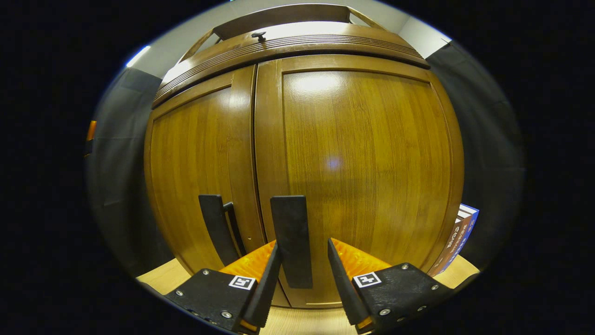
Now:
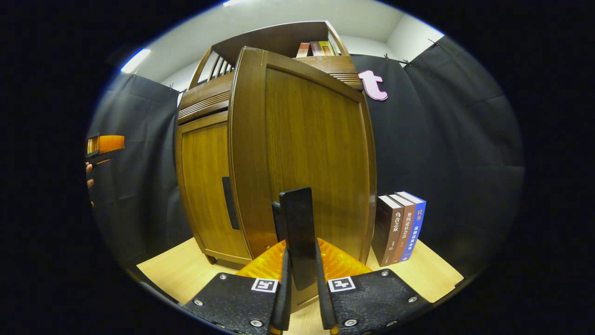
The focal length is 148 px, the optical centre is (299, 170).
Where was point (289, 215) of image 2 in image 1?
moved
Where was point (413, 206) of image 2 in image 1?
[470, 217]
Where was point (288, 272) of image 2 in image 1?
on the gripper
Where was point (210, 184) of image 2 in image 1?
[187, 202]
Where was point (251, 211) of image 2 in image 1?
moved
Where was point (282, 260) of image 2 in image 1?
on the gripper
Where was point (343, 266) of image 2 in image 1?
on the gripper
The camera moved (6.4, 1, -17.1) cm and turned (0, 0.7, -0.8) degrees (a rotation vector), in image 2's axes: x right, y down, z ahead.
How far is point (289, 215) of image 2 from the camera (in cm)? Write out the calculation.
Match in image 1: it moved, so can't triangulate
Depth ≈ 11.9 cm
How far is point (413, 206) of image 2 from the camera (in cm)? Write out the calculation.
Match in image 1: (470, 217)
Lens distortion: too large to triangulate
Depth ≈ 31.0 cm
